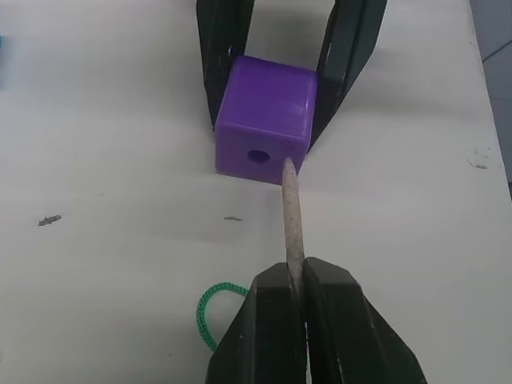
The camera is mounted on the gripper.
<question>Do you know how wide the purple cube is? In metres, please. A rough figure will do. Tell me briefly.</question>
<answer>0.03 m or so.</answer>
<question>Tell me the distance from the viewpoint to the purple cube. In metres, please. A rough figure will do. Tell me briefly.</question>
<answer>Estimated at 0.12 m.</answer>
